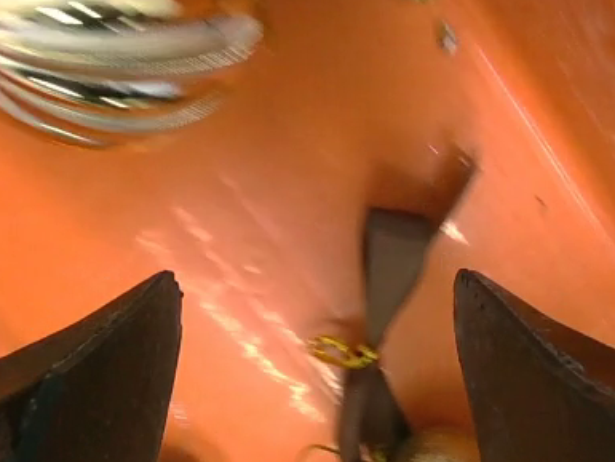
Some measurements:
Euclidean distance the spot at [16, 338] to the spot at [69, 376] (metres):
0.167
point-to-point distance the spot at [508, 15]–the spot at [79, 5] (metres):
0.119
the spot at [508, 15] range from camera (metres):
0.179
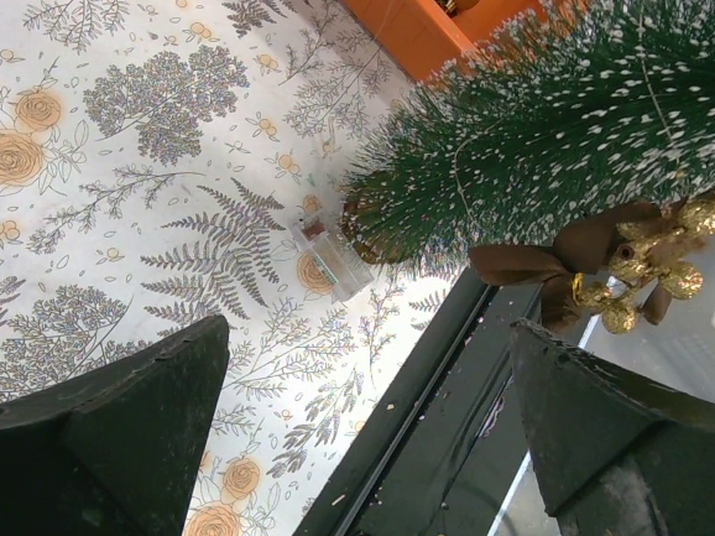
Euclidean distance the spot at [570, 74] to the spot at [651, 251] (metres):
0.071
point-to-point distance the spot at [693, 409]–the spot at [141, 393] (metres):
0.099
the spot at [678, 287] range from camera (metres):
0.176
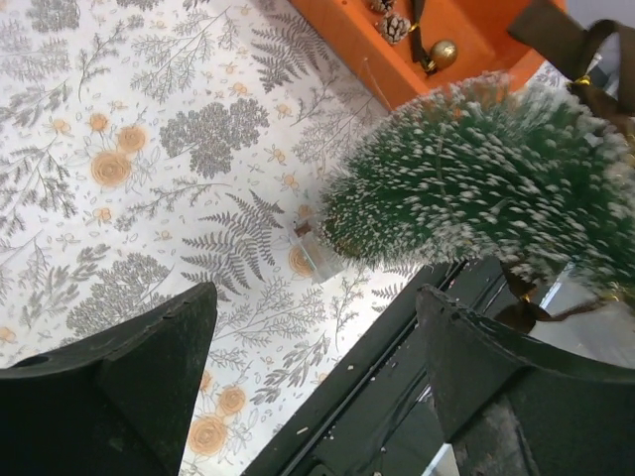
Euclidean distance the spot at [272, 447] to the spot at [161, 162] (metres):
0.340
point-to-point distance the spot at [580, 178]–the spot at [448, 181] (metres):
0.046
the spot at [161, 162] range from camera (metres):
0.436
